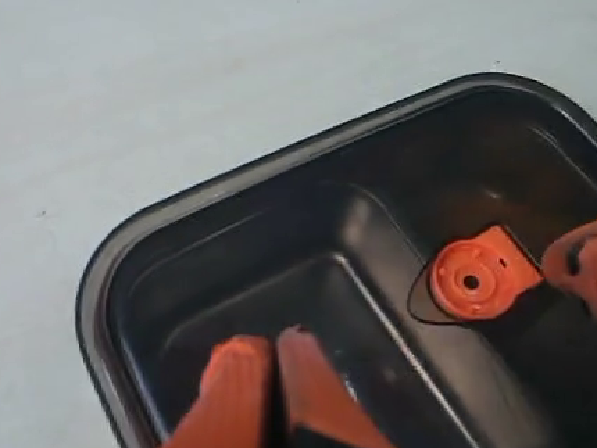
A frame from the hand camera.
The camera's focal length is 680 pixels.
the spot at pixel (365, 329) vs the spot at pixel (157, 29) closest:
The spot at pixel (365, 329)
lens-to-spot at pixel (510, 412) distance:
29 cm
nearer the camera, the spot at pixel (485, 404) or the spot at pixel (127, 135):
The spot at pixel (485, 404)
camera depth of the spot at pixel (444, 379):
30 cm
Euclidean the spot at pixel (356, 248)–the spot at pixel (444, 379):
7 cm
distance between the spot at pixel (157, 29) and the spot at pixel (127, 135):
7 cm
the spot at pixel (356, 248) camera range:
31 cm
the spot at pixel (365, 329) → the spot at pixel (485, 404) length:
6 cm
